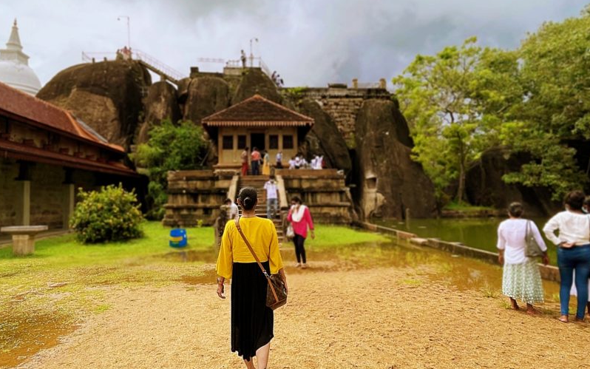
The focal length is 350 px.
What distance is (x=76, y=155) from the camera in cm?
1731

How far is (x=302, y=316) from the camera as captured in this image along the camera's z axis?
4.78 meters

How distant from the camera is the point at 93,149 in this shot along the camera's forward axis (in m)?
18.9

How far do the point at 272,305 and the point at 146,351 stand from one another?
1718mm

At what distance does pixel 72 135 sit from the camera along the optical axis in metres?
15.7

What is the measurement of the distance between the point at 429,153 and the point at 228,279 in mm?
25390

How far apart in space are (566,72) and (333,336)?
71.3ft

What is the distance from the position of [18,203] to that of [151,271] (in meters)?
10.3

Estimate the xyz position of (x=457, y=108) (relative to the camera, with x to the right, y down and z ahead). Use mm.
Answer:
(11342, -5378, 25437)

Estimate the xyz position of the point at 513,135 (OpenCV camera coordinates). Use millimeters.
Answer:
(13856, -3128, 23306)

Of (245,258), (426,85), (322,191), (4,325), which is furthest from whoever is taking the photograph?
(426,85)

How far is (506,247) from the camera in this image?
5252 millimetres

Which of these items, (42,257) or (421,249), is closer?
(42,257)

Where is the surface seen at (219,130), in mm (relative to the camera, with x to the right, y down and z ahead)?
(-4549, -3215, 20498)

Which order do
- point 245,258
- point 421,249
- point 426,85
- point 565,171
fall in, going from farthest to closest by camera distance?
point 426,85 > point 565,171 > point 421,249 > point 245,258

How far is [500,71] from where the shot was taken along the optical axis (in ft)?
86.4

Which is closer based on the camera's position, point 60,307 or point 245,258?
point 245,258

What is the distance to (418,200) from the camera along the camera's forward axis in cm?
2526

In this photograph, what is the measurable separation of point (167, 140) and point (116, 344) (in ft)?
65.8

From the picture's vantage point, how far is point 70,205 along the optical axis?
15169 millimetres

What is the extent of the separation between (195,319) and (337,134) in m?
24.4

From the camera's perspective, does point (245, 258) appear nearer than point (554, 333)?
Yes

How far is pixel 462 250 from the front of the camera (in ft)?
31.6
